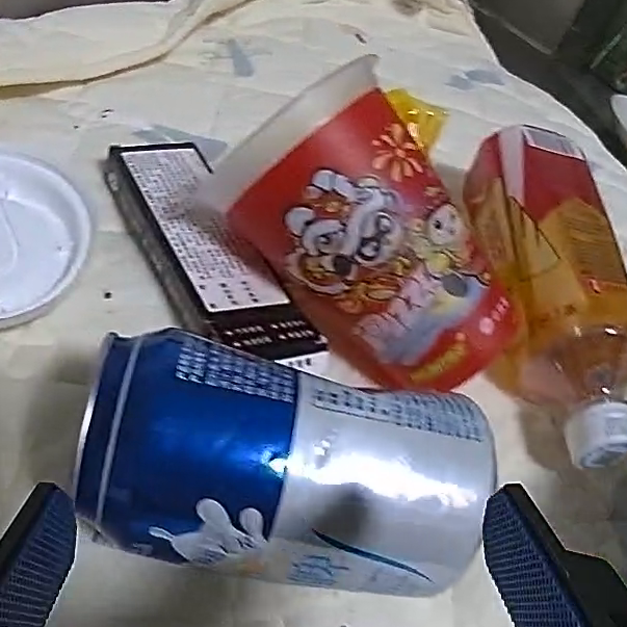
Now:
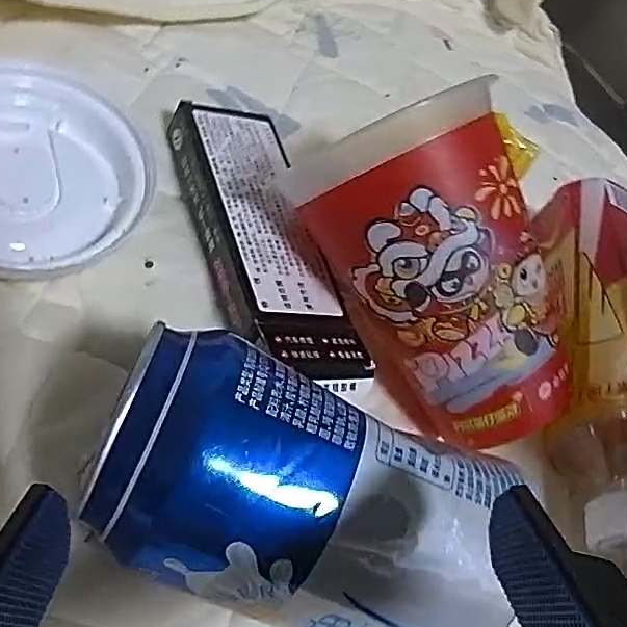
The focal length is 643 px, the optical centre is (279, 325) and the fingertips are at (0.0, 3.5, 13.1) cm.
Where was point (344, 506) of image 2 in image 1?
[291, 451]
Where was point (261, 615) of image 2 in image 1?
[250, 569]
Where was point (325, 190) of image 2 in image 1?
[243, 192]
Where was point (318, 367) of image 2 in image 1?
[272, 350]
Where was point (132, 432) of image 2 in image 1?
[98, 427]
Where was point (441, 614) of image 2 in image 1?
[412, 537]
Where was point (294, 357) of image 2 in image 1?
[247, 345]
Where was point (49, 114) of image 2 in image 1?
out of view
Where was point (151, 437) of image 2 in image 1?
[113, 426]
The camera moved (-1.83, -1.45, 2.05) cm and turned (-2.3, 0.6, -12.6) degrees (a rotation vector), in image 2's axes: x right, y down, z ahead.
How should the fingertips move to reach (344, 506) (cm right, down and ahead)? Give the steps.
Same point in image 1: (291, 451)
Lens distortion: small
Corrected for the turn = (291, 451) rotated by (2.3, -0.6, 12.6) degrees = (259, 423)
Disparity in x = 259 − 344 = -85 px
Pixels from centre = 259 − 279 = -20 px
Depth = (focal length × move right − pixels from centre × move ahead) ÷ disparity = (643 × (-1.83) − (-20) × 2.05) ÷ (-85) = (-1176.69 − (-41)) ÷ (-85) = -1135.69 ÷ (-85) = 13.4 cm
Right of the camera = (x − centre x) × depth ÷ focal length = (344 − 279) × 13.4 ÷ 643 = 1.4 cm
Down from the camera = (y − centre y) × depth ÷ focal length = (506 − 325) × 13.4 ÷ 643 = 3.8 cm
From the fingertips = (right, down, depth) − fingertips = (1.4, 3.8, 13.4) − (0.0, 3.5, 13.1) = (1.4, 0.3, 0.3) cm
Is that point where the fingertips would close? yes
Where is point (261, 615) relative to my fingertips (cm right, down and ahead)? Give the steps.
Same point in image 1: (250, 569)
Lens distortion: too large to triangulate
Depth by eye ≈ 14.1 cm
Right of the camera ≈ -0.4 cm
Down from the camera ≈ 6.8 cm
From the fingertips = (right, down, depth) − fingertips = (-0.4, 6.8, 14.1) − (0.0, 3.5, 13.1) = (-0.4, 3.3, 1.0) cm
Is that point where the fingertips would close? no
